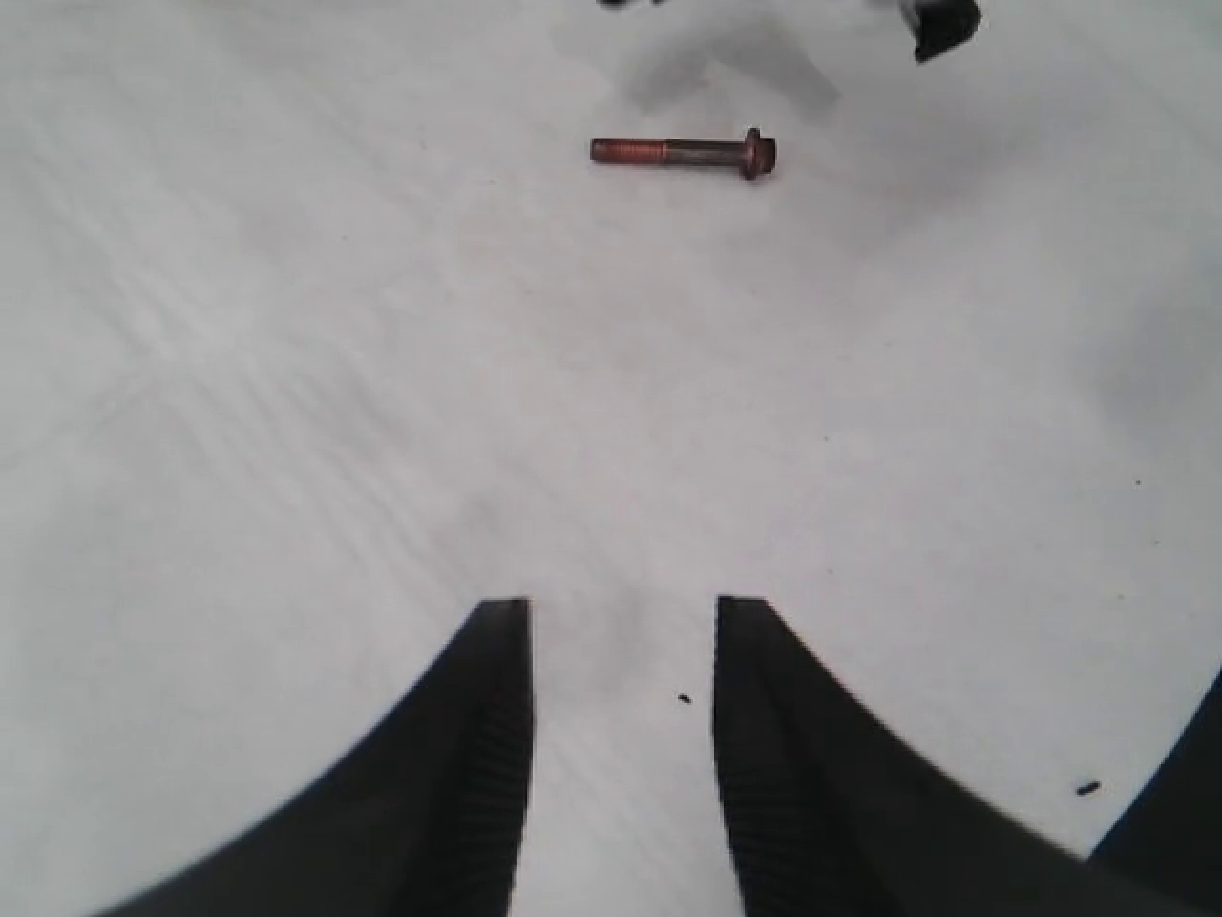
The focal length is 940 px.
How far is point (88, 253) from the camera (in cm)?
31.8
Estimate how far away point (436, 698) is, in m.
0.090
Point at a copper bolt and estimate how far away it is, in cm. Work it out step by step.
Position in the image: (753, 153)
Opposite edges: (602, 163), (776, 153)
Span in the image = √((776 - 602)² + (163 - 153)²) = 174 px
Real span ≈ 6.8 cm
Distance from the camera = focal length · real span / span in the image = 940 · 6.8 / 174 = 36.7 cm
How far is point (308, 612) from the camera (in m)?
0.281
